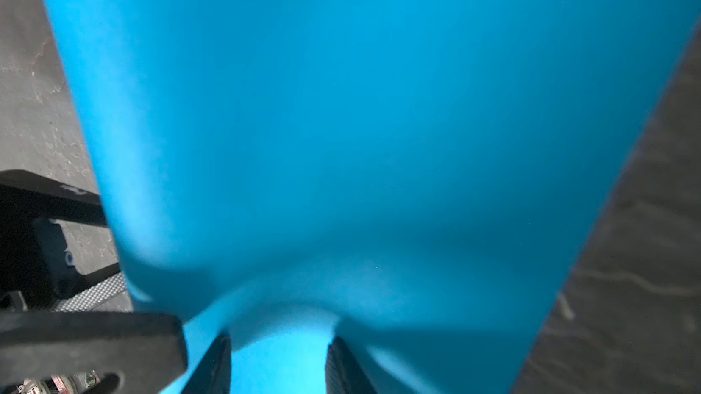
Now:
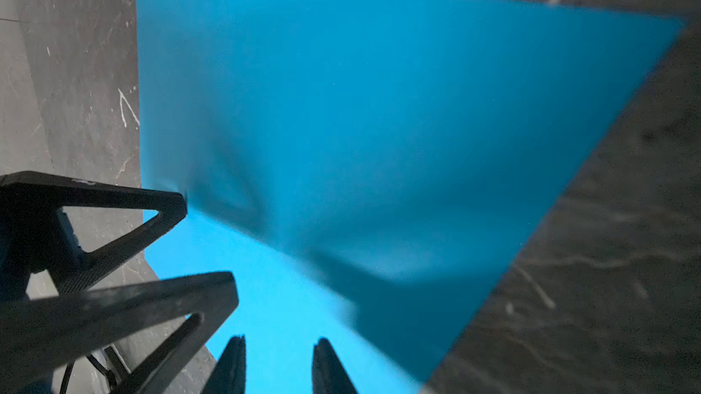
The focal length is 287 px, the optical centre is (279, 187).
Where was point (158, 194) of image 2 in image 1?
moved
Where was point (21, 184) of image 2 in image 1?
moved
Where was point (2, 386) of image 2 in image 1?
moved
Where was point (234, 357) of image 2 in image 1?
on the gripper
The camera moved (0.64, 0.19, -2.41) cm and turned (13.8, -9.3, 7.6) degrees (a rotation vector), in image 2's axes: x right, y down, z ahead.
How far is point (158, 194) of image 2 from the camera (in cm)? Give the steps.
Match in image 1: it moved, so can't triangulate
Estimated depth ≈ 15.7 cm
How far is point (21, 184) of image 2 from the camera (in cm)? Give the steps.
Match in image 1: it moved, so can't triangulate
Estimated depth ≈ 12.9 cm
